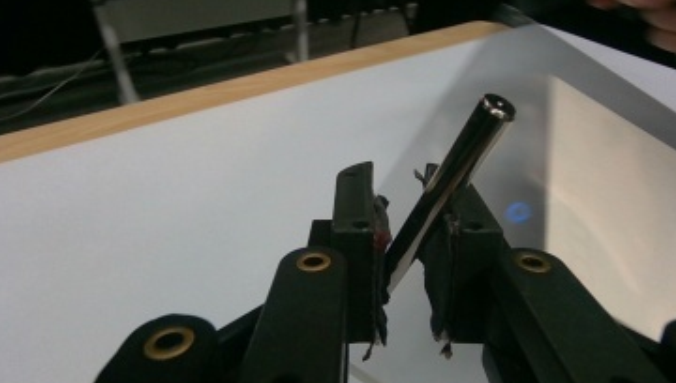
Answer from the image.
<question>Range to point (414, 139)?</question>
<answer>Roughly 35.0 cm from the viewpoint.</answer>
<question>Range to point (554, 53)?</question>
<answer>Roughly 51.1 cm from the viewpoint.</answer>
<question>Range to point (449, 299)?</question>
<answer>Roughly 7.9 cm from the viewpoint.</answer>
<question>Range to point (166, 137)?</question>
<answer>Roughly 34.9 cm from the viewpoint.</answer>
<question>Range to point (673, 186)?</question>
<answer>Roughly 30.2 cm from the viewpoint.</answer>
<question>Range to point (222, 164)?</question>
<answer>Roughly 32.1 cm from the viewpoint.</answer>
